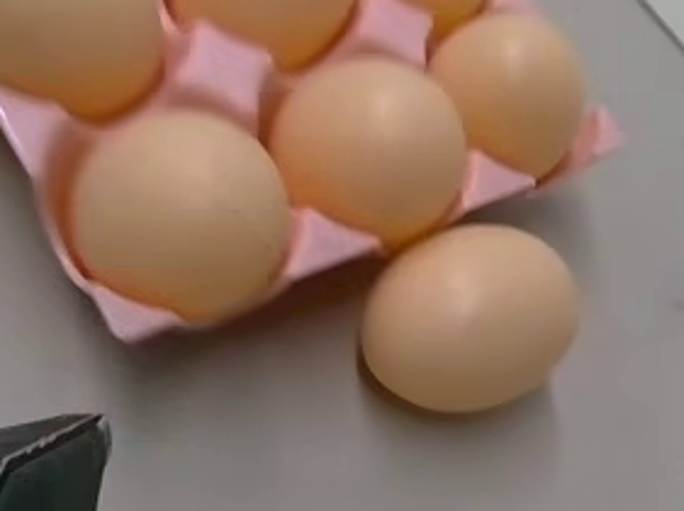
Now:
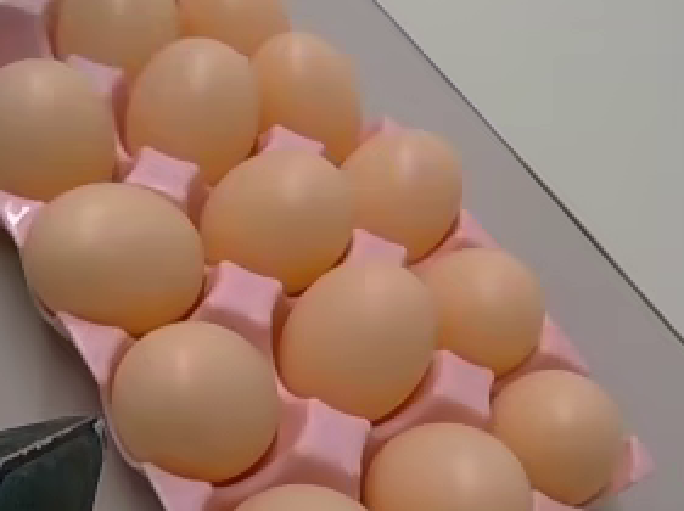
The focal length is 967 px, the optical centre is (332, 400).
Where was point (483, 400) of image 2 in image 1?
[417, 45]
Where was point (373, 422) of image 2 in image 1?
[281, 61]
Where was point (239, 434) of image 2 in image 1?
[108, 60]
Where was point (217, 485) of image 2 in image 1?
[77, 116]
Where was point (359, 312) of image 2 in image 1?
out of view
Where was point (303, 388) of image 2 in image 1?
[191, 13]
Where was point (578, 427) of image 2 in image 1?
[530, 74]
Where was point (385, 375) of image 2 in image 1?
[293, 0]
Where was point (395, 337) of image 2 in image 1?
out of view
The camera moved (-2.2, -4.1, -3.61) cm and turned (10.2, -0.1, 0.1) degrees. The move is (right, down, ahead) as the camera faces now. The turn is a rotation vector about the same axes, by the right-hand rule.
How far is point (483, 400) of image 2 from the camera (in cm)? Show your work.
In image 1: (417, 45)
Lens distortion: small
Without the rotation = (417, 45) rotated by (-10.2, 0.1, -0.1) degrees = (414, 230)
Disparity in y = 230 - 400 = -170 px
Pixels from centre = 230 - 400 = -170 px
Depth = (focal length * move down - pixels from centre * move ahead) / disparity = (967 * (-4.1) - (-170) * (-3.61)) / (-170) = (-3964.7 - 613.7) / (-170) = -4578.4 / (-170) = 26.9 cm
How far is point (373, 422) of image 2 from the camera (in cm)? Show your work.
In image 1: (281, 61)
Lens distortion: small
Without the rotation = (281, 61) rotated by (-10.2, 0.1, -0.1) degrees = (284, 245)
Disparity in y = 245 - 422 = -177 px
Pixels from centre = 245 - 400 = -155 px
Depth = (focal length * move down - pixels from centre * move ahead) / disparity = (967 * (-4.1) - (-155) * (-3.61)) / (-177) = (-3964.7 - 559.55) / (-177) = -4524.25 / (-177) = 25.6 cm
